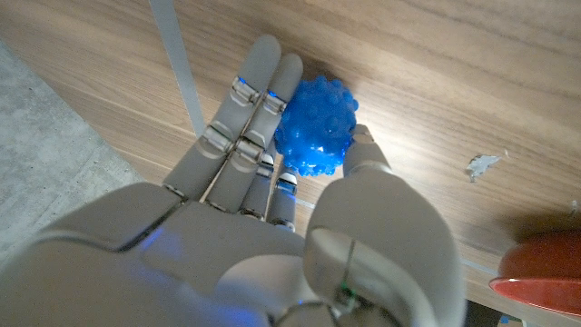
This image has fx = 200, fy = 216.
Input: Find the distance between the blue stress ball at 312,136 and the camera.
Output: 11.2 cm.
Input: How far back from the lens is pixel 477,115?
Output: 13.4 cm.
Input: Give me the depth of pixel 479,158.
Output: 16.2 cm.
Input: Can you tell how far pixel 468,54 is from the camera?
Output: 10.8 cm.
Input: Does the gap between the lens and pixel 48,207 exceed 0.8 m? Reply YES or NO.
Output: NO.
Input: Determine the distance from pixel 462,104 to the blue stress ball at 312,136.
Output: 10.4 cm.
